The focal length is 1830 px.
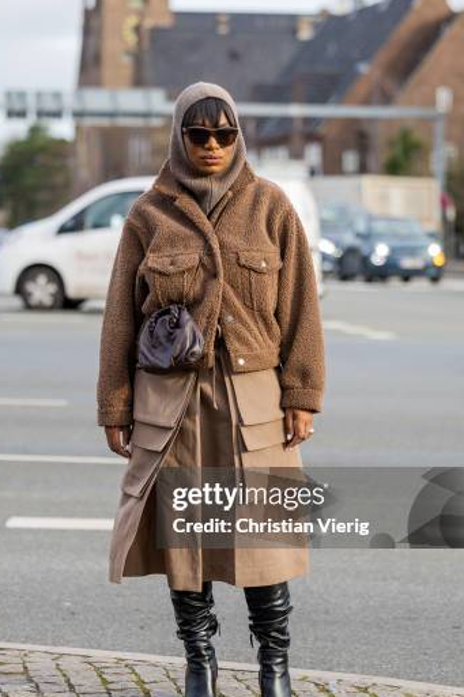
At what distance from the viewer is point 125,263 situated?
519 cm

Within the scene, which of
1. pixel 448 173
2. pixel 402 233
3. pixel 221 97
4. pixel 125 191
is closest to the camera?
pixel 221 97

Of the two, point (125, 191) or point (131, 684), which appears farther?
point (125, 191)

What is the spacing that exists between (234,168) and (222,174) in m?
0.04

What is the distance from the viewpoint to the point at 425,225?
5912 cm

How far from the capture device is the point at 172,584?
509 cm

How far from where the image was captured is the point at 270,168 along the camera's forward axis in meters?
43.5

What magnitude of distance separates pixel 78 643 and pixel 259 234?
2005mm

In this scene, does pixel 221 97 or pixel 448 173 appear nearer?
pixel 221 97

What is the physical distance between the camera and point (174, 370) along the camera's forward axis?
5.06 metres

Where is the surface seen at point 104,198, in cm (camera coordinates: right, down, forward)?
(-175, -206, 2514)

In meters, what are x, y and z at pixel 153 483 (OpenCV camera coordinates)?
(-0.22, 0.38, 5.10)

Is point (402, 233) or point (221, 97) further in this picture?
point (402, 233)

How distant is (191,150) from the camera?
5092 mm

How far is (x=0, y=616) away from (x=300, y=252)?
239cm

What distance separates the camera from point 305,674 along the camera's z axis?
18.7 feet

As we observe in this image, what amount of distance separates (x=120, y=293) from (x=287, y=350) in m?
0.50

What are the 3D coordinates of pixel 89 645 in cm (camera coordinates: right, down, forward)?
(-50, 104, 643)

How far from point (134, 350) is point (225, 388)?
0.31 m

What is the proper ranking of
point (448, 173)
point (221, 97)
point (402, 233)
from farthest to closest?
point (448, 173) → point (402, 233) → point (221, 97)

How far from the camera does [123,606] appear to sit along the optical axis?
713 cm

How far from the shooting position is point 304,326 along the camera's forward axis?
5.16 m

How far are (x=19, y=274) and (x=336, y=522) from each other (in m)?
20.5
